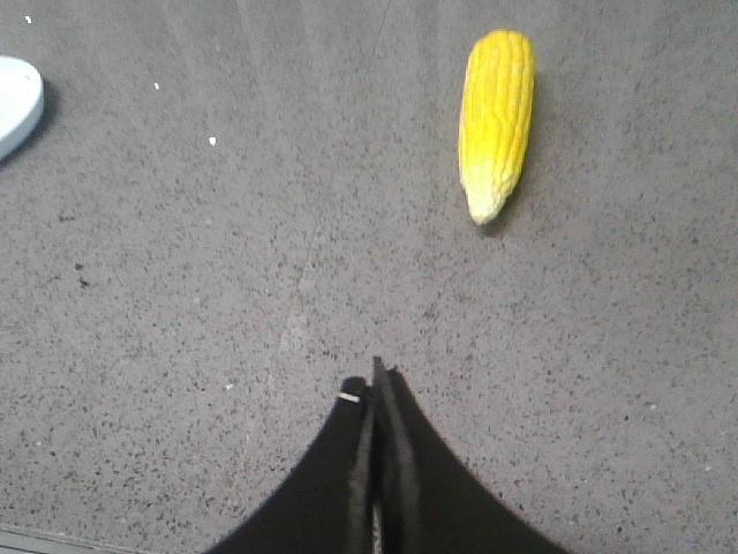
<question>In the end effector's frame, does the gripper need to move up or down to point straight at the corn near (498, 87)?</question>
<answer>up</answer>
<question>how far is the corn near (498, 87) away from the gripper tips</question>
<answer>around 33.3 centimetres</answer>
